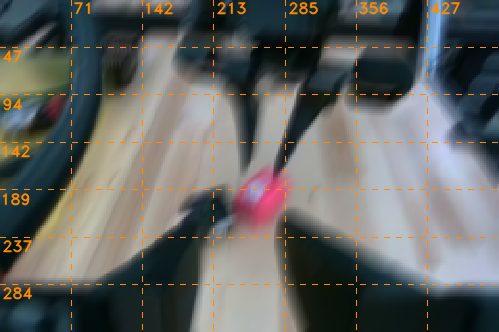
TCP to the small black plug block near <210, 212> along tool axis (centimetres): 14.3
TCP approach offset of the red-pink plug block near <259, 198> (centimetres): 15.6
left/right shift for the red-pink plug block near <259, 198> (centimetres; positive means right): +3.0
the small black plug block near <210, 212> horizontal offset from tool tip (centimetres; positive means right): -1.5
